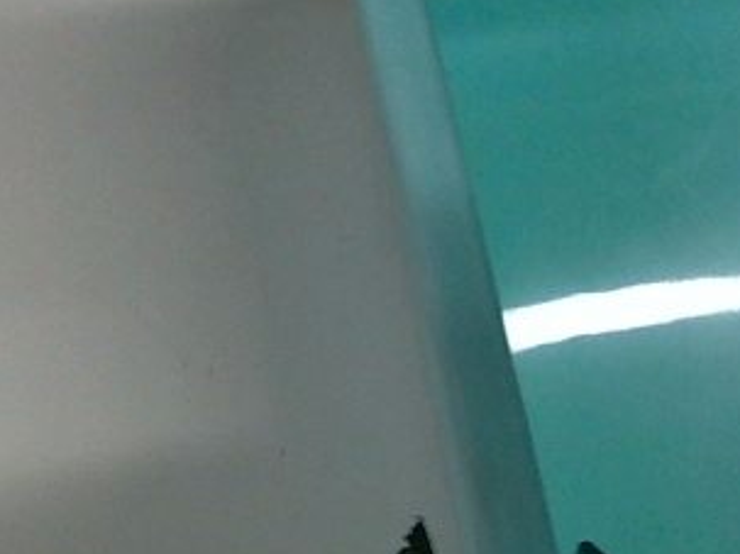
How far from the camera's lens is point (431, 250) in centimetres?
7.6

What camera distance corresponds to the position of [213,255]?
0.538ft

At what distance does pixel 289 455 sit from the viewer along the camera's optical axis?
155mm

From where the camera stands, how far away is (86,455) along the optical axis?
15.5cm

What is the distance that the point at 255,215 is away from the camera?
0.169m

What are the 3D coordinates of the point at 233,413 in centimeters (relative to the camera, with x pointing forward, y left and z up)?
(15.6, 2.2, -2.2)

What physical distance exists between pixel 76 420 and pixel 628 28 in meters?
0.110

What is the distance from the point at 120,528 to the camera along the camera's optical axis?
151 mm

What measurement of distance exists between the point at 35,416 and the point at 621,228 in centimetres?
9.7

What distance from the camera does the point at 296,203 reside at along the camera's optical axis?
17.1 centimetres

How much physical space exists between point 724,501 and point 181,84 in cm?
11.2

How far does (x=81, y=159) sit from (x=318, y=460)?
6.3 cm

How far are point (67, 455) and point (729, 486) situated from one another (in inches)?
4.05

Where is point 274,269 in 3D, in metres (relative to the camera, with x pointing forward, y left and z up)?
(0.165, 0.016, 0.001)

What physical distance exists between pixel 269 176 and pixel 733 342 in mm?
81

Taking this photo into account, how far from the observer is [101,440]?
6.08 inches

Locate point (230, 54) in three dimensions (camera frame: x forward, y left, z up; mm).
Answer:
(174, 24, 38)

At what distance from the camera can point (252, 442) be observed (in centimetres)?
15.5
